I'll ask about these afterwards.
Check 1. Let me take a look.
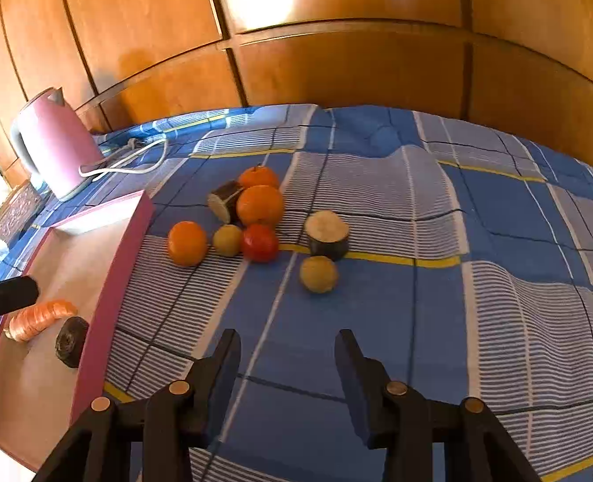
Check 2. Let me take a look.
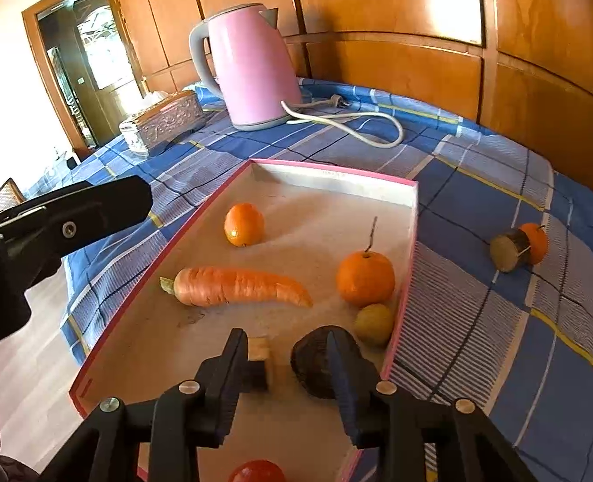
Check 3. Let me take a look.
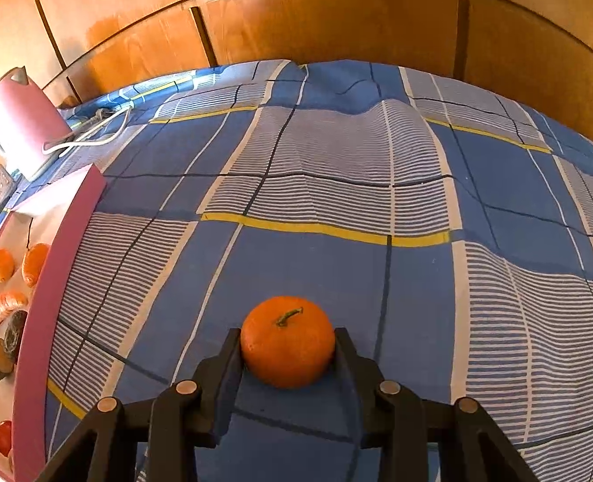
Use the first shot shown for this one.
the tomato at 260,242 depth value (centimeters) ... 20.3
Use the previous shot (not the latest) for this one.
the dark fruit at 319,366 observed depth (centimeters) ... 14.0
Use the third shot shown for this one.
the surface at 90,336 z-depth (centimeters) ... 13.1
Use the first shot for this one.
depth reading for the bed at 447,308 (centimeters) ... 15.7
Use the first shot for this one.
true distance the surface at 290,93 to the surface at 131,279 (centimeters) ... 38.6
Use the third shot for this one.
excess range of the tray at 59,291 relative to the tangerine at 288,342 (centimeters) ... 5.2
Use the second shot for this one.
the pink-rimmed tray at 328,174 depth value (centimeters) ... 27.7
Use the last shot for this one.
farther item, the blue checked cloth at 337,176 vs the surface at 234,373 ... blue checked cloth at 337,176
